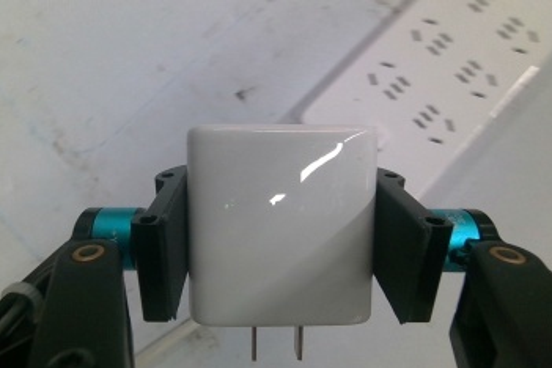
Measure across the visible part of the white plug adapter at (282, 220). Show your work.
Physical size ~ 5.1 cm
Edge pixels: (282, 126), (282, 324)
Apparent size = 324 - 126 = 198 px
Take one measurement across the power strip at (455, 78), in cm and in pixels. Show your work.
Physical size ~ 8.5 cm
Edge pixels: (395, 21), (494, 115)
Apparent size = sqrt((494 - 395)**2 + (115 - 21)**2) = 137 px
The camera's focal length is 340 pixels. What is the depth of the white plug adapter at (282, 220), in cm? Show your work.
Depth = focal length * physical size / apparent size = 340 * 5.1 / 198 = 8.8 cm
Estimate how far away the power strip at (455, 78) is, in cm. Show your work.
Depth = focal length * physical size / apparent size = 340 * 8.5 / 137 = 21.1 cm
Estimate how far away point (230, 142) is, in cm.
8.4
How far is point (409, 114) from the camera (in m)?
0.208
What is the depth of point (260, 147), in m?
0.084
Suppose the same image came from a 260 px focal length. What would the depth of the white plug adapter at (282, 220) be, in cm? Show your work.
Depth = focal length * physical size / apparent size = 260 * 5.1 / 198 = 6.7 cm
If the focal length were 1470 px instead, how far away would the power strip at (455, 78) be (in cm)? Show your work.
Depth = focal length * physical size / apparent size = 1470 * 8.5 / 137 = 91.2 cm
